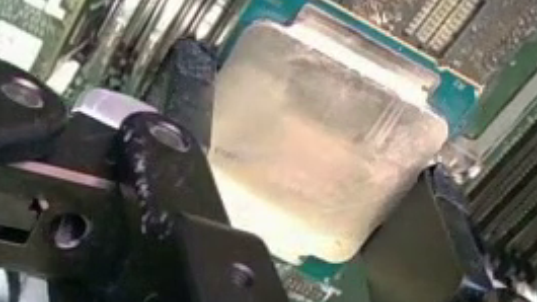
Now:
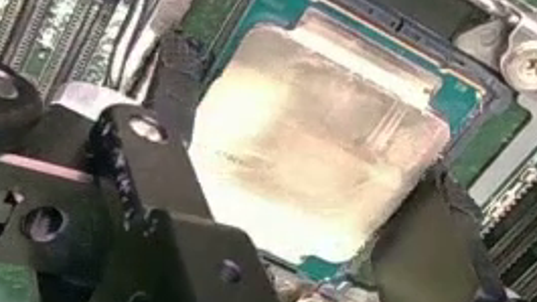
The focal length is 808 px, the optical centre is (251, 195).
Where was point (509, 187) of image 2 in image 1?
out of view
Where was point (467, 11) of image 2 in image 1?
out of view
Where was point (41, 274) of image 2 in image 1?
on the gripper
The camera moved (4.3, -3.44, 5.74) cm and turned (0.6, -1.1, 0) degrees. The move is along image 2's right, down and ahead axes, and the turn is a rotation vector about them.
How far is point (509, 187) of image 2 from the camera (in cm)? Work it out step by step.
Same point in image 1: out of view, so can't triangulate
Depth by eye ≈ 16.0 cm
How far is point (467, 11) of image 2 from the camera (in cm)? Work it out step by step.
Same point in image 1: out of view, so can't triangulate
Depth by eye ≈ 13.8 cm
